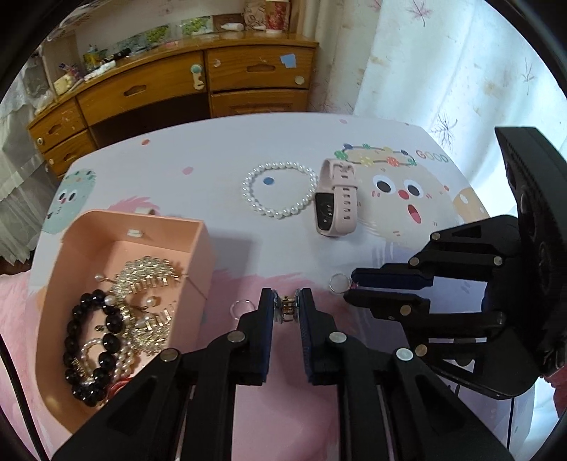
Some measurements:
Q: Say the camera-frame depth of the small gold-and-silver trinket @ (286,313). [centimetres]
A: 12.9 centimetres
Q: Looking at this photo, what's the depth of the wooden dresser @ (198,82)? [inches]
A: 19.9 inches
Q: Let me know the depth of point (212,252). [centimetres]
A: 15.1 centimetres
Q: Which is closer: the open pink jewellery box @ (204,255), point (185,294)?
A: point (185,294)
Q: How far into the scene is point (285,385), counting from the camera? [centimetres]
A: 12.4 centimetres
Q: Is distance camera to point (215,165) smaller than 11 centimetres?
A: no
